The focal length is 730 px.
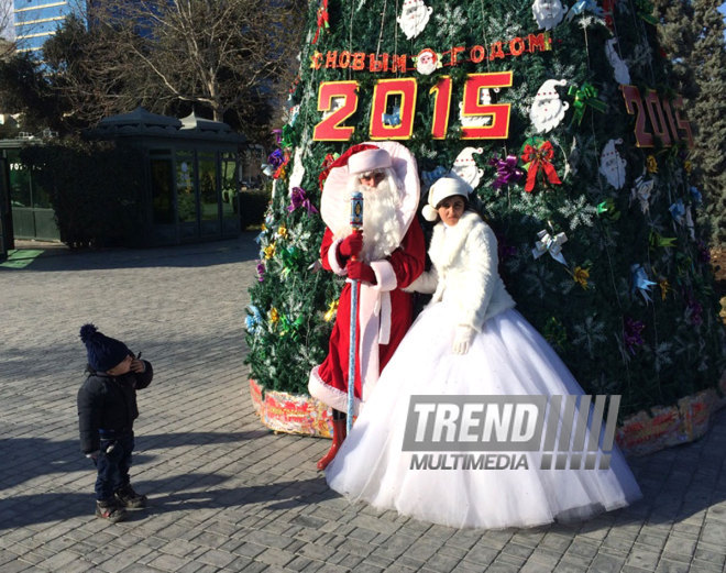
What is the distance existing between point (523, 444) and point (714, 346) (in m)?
2.53

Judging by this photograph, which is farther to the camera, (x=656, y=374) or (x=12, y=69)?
(x=12, y=69)

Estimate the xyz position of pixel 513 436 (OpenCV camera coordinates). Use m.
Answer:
(0.89, 0.88, 4.31)

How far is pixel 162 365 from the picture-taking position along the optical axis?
7.90 m

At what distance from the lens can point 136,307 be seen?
11.2m

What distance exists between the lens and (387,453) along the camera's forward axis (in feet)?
14.5

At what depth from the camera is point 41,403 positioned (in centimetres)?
668

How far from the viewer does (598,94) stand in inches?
195

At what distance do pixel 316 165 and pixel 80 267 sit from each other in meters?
11.6

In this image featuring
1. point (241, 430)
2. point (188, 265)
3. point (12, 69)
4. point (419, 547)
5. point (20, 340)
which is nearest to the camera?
point (419, 547)

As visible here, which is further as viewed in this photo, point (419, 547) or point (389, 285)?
point (389, 285)

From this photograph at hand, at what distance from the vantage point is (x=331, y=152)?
547 cm

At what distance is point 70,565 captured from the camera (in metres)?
3.83

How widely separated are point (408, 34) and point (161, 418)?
12.3 feet

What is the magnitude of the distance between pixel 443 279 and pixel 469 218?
44 cm

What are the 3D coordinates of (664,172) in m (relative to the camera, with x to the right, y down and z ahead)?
(2.28, -0.86, 5.50)

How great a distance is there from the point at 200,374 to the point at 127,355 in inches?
129

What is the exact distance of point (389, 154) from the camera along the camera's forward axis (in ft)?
16.5

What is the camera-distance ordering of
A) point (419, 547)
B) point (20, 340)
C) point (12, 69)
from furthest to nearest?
point (12, 69)
point (20, 340)
point (419, 547)

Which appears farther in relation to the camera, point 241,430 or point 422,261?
point 241,430

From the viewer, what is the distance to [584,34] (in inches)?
191

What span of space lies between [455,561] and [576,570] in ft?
2.01

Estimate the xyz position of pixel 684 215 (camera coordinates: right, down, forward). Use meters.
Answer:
(2.55, -0.57, 5.77)
